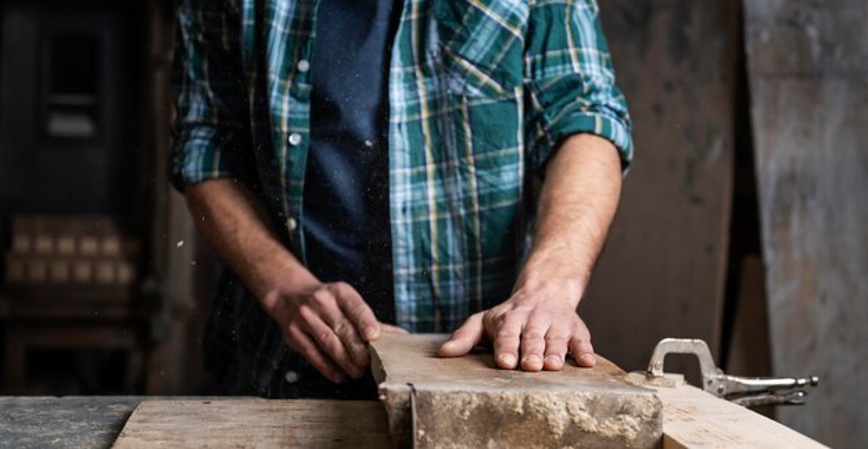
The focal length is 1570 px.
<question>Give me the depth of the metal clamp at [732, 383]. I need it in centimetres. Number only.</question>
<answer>169.4</answer>
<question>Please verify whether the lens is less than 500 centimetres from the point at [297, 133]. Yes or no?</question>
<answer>yes</answer>
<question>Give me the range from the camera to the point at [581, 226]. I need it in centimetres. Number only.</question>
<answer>196.7</answer>
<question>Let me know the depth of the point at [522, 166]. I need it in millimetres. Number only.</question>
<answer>2061</answer>
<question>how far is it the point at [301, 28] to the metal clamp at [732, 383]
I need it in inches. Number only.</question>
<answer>29.5</answer>
